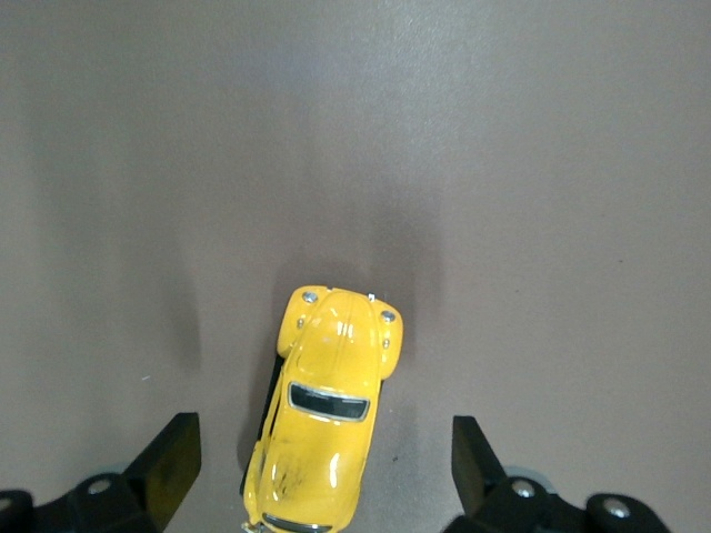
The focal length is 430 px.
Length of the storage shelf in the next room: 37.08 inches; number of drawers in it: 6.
How far does the surface at x=281, y=396 lie from the point of view of this shot? Round it. Write numbers in words.
Answer: fifteen centimetres
Distance of the surface at x=239, y=302 from the lens? Round it. Write numbers in words.
Answer: eighteen centimetres
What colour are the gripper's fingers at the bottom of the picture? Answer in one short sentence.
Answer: The gripper's fingers are black.
How far into the scene is the surface at x=87, y=333, counting from the camera? Round it. Write numbers in words.
Answer: eighteen centimetres
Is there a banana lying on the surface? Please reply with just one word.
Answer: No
nearer the camera? the surface at x=648, y=244 or the yellow beetle car near x=323, y=416
Answer: the yellow beetle car near x=323, y=416
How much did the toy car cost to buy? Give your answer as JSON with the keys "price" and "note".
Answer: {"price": null, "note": "The photo doesn't show what the toy car cost, so I can't tell."}
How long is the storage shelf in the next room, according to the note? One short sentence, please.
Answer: The storage shelf is 37.08 inches long.
